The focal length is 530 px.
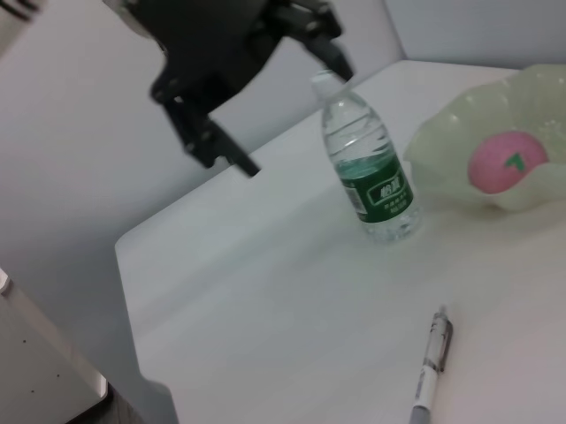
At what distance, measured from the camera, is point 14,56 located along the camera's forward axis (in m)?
0.776

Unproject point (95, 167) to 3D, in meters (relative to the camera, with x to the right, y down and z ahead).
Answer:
(-0.313, -0.075, 0.870)

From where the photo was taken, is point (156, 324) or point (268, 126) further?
point (268, 126)

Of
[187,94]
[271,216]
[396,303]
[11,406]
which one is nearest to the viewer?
[187,94]

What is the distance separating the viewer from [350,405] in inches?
15.50

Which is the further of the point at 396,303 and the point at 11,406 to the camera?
the point at 11,406

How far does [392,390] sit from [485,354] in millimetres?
70

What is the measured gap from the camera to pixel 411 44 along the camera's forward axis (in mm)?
933

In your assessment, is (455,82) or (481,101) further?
(455,82)

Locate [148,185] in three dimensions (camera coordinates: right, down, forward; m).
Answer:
(-0.240, -0.047, 0.913)

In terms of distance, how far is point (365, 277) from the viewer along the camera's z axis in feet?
1.661

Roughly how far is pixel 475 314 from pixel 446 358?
0.046 metres

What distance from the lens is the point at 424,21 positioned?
86.4 cm

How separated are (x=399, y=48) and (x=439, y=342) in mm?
707

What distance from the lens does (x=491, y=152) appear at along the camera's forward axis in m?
0.480

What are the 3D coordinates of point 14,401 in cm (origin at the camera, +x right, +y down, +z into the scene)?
(-85.1, 58.4, 167.5)

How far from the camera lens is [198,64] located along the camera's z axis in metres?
0.353

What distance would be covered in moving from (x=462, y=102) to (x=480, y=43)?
0.251m

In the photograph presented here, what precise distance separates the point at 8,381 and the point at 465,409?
166.3 centimetres

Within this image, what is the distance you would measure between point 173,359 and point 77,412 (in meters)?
1.447

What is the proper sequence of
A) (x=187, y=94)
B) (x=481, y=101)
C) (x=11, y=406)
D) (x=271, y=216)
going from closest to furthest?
(x=187, y=94) → (x=481, y=101) → (x=271, y=216) → (x=11, y=406)

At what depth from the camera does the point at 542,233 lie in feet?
1.470

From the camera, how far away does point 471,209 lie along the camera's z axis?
517 millimetres
